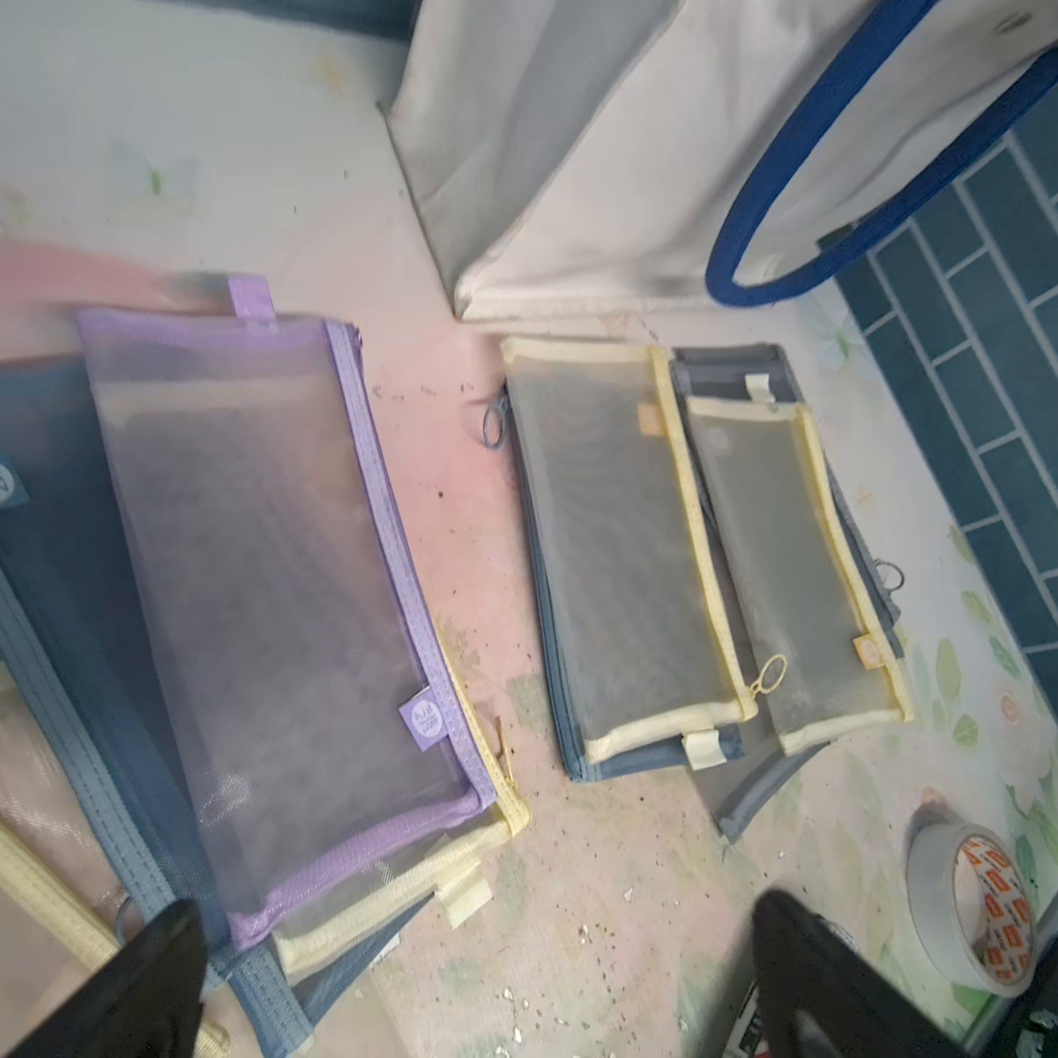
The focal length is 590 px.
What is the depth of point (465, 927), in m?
0.266
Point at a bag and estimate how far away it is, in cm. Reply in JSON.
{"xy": [636, 152], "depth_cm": 28.6}
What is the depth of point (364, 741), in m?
0.248
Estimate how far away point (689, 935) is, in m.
0.312
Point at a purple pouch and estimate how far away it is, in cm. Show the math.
Pixel: (324, 743)
Edges: (196, 317), (364, 870)
Span in the image = √((364 − 196)² + (870 − 317)²) = 578 px
Actual span ≈ 22.7 cm
Distance from the camera = focal length × actual span ÷ span in the image = 590 × 22.7 ÷ 578 = 23.2 cm
